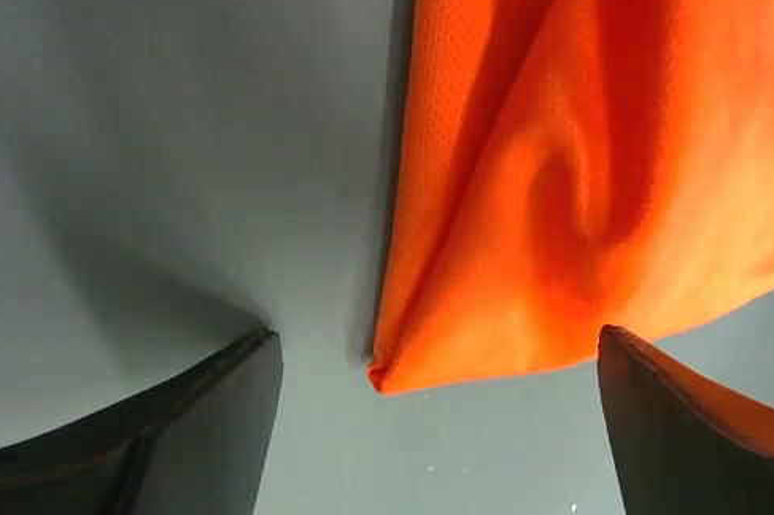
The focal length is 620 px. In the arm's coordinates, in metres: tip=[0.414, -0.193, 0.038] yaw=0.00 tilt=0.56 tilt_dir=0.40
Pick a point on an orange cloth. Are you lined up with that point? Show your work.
Orange cloth: at (638, 145)
Going straight down, the gripper lands at: (420, 321)
Error right in the image ≈ 0.051 m
Error up in the image ≈ 0.040 m
Image right, in the arm's axes = (cos(yaw), sin(yaw)) = (cos(0.00), sin(0.00)) = (1.000, 0.000)
Image up, in the arm's axes = (-sin(yaw), cos(yaw)) = (0.000, 1.000)
Move = error right × image right + error up × image up = 0.051 × (1.000, 0.000) + 0.040 × (0.000, 1.000) = (0.051, 0.040) m
Target = tip + move = (0.414, -0.193) + (0.051, 0.040) = (0.465, -0.153) m
Distance to move = √(0.051² + 0.040²) = 0.065 m
Lined up (within 0.02 m)? 0.065 ≥ 0.02, so no
